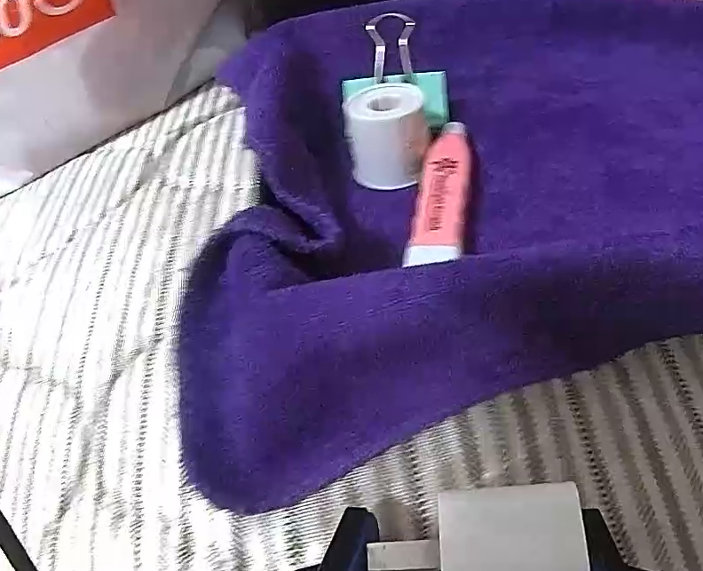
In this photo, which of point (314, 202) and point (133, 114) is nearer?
point (314, 202)

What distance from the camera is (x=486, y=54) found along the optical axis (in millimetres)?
262

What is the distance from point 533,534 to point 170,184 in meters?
0.219

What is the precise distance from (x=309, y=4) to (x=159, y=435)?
0.261 metres

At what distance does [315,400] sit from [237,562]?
0.152 ft

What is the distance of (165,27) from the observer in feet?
0.872

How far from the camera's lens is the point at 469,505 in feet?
0.311

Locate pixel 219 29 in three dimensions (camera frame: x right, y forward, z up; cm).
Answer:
(-8.7, 30.5, 15.8)

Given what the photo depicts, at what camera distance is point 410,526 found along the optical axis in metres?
0.121

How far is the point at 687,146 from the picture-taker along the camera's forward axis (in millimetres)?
197

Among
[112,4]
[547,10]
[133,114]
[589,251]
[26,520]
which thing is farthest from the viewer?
[133,114]

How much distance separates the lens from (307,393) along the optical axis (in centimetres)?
12.7

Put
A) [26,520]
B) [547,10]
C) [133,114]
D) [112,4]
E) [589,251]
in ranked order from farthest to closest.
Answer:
[133,114]
[547,10]
[112,4]
[26,520]
[589,251]

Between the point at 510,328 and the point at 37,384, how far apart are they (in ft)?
0.554

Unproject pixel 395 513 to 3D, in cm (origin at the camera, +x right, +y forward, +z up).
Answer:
(0.9, 12.4, -5.5)

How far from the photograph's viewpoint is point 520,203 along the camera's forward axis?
18.4 centimetres

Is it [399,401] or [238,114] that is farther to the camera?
[238,114]

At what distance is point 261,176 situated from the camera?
0.548ft

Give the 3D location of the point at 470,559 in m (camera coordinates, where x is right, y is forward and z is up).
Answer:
(0.020, 0.088, -0.049)

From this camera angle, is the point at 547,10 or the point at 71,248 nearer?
the point at 71,248

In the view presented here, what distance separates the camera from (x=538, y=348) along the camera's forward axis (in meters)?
0.132

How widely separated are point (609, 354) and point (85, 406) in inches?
6.58

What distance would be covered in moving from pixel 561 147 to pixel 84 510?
213 millimetres
